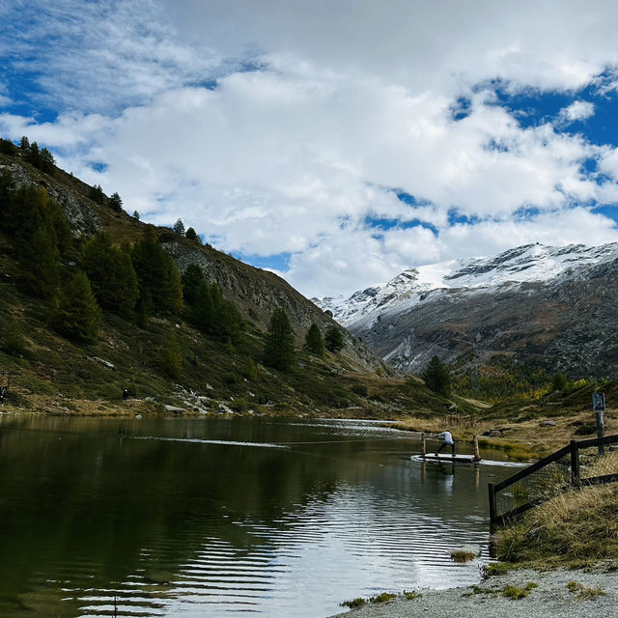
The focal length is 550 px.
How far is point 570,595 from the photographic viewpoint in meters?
10.4

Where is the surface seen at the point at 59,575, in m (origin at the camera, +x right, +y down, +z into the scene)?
(-5.57, 5.94, 12.28)

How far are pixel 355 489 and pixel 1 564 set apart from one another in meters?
18.4

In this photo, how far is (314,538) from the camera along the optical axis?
693 inches

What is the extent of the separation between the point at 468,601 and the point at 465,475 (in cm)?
2601

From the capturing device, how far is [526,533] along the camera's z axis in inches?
674

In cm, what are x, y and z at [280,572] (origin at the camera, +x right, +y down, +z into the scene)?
(-71, 660, 1380)

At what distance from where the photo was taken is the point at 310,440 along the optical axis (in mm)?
56438

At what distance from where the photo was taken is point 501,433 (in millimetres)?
67438

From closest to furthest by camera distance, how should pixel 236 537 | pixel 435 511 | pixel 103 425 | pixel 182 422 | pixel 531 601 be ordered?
pixel 531 601 → pixel 236 537 → pixel 435 511 → pixel 103 425 → pixel 182 422

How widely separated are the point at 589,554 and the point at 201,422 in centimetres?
6317

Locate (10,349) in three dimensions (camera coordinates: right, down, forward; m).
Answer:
(-39.43, 5.29, 72.56)

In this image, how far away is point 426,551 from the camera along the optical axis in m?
16.4

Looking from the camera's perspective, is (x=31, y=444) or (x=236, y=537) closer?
(x=236, y=537)

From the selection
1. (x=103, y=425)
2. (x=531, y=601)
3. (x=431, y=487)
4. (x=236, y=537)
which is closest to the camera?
(x=531, y=601)

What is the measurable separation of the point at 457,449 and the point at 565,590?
4661cm

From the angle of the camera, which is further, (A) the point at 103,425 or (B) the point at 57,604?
(A) the point at 103,425

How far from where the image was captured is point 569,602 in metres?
9.98

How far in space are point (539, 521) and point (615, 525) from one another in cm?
351

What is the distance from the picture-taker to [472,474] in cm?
3600

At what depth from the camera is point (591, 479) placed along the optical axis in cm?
1706

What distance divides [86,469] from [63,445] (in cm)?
983

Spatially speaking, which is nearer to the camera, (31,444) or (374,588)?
(374,588)
